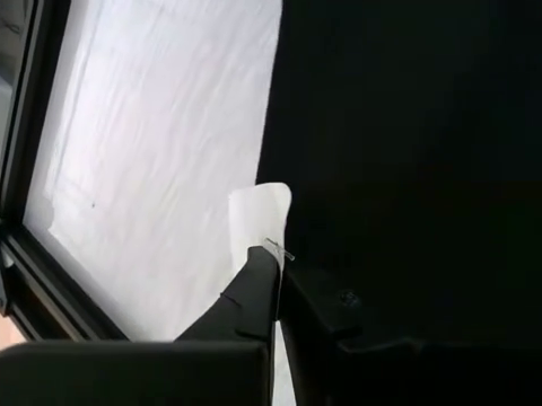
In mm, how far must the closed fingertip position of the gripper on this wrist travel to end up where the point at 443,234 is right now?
89

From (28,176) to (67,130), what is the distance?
71 mm

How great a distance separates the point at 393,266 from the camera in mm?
171

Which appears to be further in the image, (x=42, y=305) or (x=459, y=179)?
(x=42, y=305)

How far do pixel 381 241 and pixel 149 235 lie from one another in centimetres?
15.4

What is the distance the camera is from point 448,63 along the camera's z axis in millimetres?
154

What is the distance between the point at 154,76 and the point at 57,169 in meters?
0.131

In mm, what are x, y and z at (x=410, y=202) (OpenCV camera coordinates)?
(61, 0, 165)

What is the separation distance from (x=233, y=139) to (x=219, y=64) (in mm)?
43

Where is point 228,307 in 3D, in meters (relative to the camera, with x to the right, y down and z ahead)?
(-0.008, 0.020, 0.069)

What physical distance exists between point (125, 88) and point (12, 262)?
0.195 meters

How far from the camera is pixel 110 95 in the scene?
0.821 ft

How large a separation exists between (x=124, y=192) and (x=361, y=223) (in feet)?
0.551

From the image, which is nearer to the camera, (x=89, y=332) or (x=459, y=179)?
(x=459, y=179)

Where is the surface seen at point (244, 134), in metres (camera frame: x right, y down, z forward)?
(-0.015, -0.038, 0.203)

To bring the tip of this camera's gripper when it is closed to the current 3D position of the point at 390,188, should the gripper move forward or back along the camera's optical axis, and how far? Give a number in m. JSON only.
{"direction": "forward", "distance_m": 0.059}

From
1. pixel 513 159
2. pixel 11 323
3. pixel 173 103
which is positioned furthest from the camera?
pixel 11 323

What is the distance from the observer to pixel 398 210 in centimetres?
16.8

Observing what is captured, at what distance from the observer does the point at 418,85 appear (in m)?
0.159

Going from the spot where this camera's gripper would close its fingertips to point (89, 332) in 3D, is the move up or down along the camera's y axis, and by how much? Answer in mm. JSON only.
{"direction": "down", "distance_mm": 77}

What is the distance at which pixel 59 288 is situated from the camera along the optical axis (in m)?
0.283

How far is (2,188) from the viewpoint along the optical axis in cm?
30.8

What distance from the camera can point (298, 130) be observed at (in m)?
0.185

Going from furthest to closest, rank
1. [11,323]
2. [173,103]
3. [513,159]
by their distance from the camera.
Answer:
1. [11,323]
2. [173,103]
3. [513,159]

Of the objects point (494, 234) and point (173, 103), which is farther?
point (173, 103)

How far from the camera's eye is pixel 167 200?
235mm

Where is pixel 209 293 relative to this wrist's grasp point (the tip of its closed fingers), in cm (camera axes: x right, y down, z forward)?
(-3.9, 3.7, 11.7)
